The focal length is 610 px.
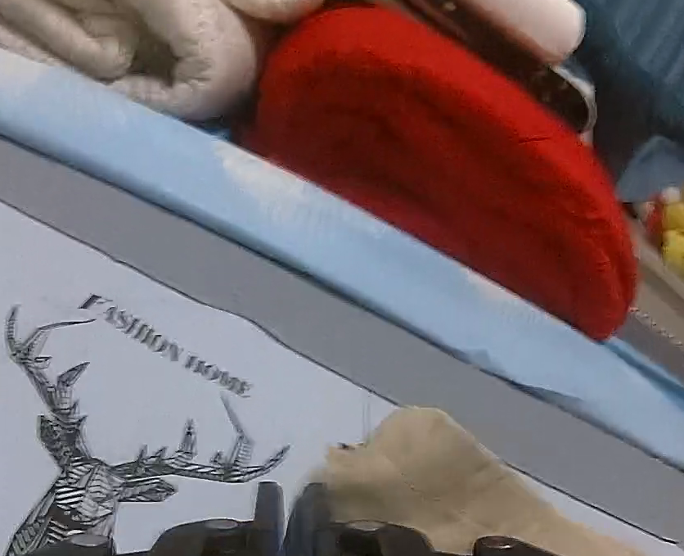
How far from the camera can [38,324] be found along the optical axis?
0.331 meters

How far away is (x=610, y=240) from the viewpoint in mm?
695

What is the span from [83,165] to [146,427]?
28.4 centimetres

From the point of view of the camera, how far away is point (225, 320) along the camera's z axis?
0.439 m

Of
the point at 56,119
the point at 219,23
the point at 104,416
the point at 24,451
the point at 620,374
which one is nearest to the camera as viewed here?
the point at 24,451

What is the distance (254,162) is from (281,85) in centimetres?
9.8

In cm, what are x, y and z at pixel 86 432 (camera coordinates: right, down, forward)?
(-13.4, 8.0, 29.2)

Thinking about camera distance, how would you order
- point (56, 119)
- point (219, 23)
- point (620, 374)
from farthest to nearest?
point (620, 374) → point (219, 23) → point (56, 119)

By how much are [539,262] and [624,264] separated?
0.118 m

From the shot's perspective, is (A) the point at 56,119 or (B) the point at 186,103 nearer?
(A) the point at 56,119

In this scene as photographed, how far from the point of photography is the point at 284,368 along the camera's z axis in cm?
43.3

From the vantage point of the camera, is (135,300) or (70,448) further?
(135,300)

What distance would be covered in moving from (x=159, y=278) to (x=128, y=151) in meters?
0.161

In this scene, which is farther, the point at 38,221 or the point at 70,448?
the point at 38,221

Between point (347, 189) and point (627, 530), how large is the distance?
0.479 meters

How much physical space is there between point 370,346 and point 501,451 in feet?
0.490

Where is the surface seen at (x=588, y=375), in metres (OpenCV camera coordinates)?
(0.309, 0.114, 0.708)

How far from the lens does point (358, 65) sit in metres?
0.608

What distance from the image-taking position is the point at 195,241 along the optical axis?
20.03 inches

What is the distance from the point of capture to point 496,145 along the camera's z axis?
0.641 metres

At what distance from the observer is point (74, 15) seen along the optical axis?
0.593m

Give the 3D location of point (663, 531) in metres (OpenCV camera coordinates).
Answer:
(0.361, 0.266, 0.561)

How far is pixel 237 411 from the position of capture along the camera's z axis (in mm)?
370
